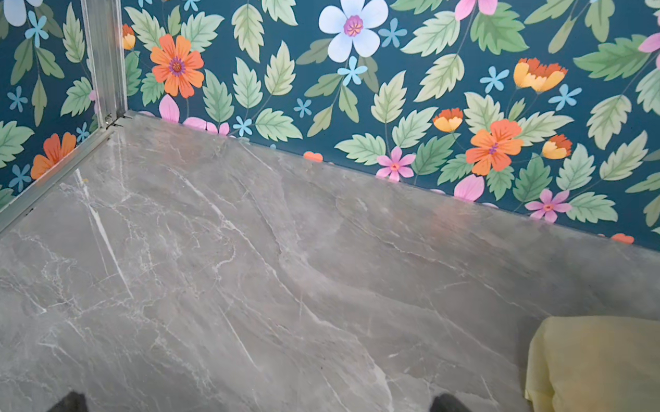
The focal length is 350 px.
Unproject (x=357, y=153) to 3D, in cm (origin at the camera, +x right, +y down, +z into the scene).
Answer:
(3.8, -7.8, 58.9)

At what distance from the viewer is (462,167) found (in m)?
0.60

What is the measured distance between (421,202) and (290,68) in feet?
0.87

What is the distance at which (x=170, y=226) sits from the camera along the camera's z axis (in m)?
0.36

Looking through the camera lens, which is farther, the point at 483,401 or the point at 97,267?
the point at 483,401

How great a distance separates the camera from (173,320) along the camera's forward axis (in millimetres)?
284

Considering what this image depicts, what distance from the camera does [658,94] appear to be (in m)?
0.54

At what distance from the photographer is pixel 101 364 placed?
0.24 metres

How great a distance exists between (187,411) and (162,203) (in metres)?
0.23

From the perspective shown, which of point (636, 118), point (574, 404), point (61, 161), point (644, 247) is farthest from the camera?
point (644, 247)

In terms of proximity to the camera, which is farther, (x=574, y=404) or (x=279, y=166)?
(x=279, y=166)

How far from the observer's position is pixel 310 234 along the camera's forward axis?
0.42 metres

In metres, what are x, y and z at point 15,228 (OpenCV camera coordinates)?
(-0.314, 0.020, 0.296)

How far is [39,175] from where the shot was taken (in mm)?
419

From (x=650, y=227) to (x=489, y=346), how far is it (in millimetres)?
438

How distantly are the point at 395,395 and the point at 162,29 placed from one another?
20.79 inches

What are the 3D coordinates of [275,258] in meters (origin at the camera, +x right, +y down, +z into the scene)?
(-0.062, 0.054, 0.376)

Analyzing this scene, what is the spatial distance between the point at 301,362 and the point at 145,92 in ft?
1.57

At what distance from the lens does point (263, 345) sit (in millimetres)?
296

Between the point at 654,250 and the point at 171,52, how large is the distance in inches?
32.17

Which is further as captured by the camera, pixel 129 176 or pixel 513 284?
pixel 513 284

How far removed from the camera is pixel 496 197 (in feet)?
2.06

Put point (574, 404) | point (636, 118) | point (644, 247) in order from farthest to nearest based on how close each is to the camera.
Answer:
point (644, 247), point (636, 118), point (574, 404)
